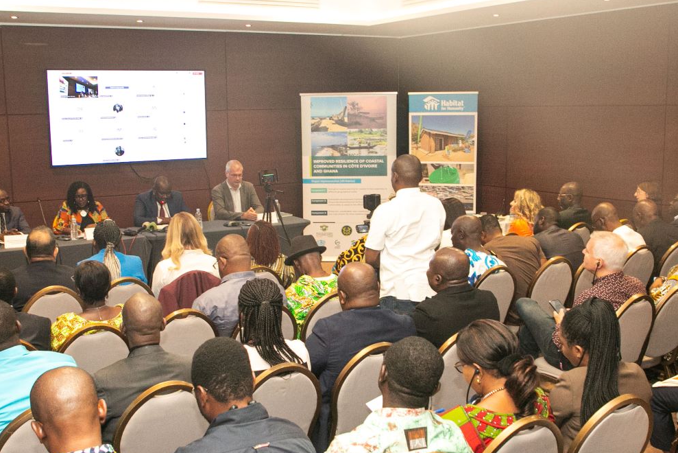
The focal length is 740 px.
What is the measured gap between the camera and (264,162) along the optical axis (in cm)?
1070

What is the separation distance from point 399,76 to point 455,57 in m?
1.17

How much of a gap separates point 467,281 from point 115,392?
2.12 meters

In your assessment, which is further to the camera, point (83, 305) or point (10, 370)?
point (83, 305)

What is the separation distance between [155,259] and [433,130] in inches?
175

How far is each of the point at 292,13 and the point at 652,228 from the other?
5.31 metres

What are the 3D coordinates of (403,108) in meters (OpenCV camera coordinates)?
(1.00, -1.82, 11.54)

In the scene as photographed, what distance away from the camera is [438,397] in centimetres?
361

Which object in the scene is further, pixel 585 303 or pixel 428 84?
pixel 428 84

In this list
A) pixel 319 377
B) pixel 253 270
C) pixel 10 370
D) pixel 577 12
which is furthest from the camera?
pixel 577 12

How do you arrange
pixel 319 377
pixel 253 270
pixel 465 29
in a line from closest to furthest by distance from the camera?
1. pixel 319 377
2. pixel 253 270
3. pixel 465 29

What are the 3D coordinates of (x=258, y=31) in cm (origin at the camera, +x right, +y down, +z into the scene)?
(-112, -272, 1038)

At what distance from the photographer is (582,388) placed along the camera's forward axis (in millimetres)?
2932

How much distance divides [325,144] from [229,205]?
2.07m

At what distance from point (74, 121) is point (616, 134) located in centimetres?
656

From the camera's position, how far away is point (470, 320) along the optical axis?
395cm

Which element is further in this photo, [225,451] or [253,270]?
[253,270]

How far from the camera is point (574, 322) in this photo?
2.98m

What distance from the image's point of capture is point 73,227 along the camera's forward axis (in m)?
7.67

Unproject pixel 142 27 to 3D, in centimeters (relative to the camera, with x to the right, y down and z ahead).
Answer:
(-249, -251, 939)

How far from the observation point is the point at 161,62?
976cm

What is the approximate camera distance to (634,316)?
4.33 meters

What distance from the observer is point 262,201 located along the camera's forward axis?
34.8 feet
